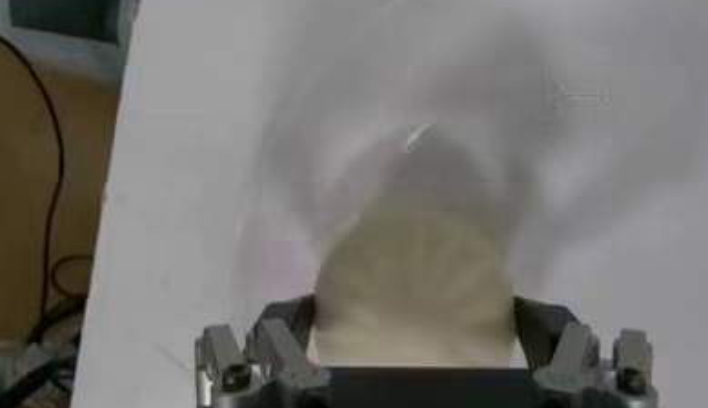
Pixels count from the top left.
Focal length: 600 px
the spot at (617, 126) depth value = 24.1 cm
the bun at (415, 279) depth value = 23.2 cm
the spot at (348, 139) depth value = 25.0 cm
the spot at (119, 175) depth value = 28.7 cm
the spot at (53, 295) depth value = 107.2 cm
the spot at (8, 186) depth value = 110.7 cm
